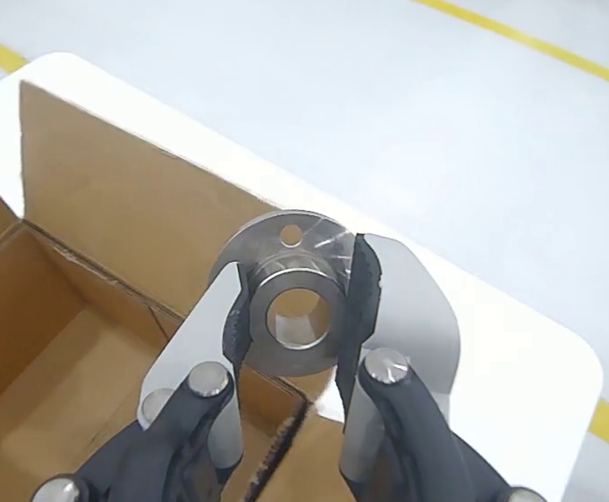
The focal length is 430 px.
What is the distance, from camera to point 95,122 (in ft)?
1.014

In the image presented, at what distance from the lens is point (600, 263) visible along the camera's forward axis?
1268 mm

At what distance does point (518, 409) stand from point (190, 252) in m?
0.387

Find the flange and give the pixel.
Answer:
[292, 317]

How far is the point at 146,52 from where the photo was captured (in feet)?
5.718

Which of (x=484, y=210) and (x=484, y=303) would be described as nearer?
(x=484, y=303)

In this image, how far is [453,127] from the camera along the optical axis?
1.577m

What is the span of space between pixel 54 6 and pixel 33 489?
7.161ft

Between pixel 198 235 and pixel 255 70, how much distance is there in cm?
158.3

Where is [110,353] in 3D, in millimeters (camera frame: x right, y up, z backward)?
(-220, -114, -472)

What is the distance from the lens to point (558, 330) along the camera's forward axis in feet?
1.645

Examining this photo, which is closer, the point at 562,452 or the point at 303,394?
the point at 303,394

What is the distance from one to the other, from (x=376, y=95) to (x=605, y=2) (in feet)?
5.090

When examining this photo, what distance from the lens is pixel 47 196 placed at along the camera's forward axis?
13.89 inches

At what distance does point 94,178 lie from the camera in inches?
12.73

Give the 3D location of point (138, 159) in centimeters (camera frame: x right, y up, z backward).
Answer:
(-11.8, 6.4, -30.1)

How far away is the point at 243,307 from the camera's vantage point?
11.2cm

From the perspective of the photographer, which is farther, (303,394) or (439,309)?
(303,394)
